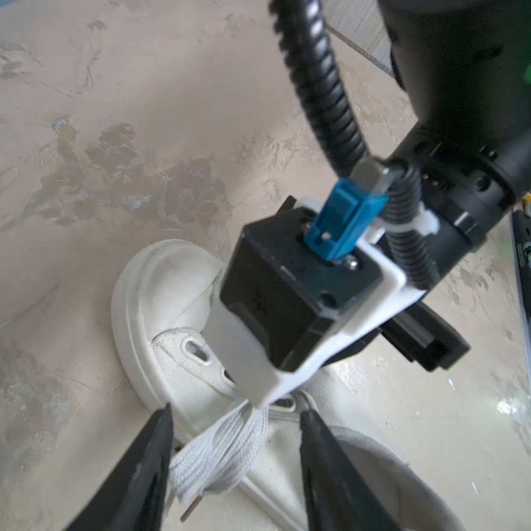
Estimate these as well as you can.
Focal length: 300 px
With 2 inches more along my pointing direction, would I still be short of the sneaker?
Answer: Yes
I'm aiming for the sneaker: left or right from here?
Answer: Left
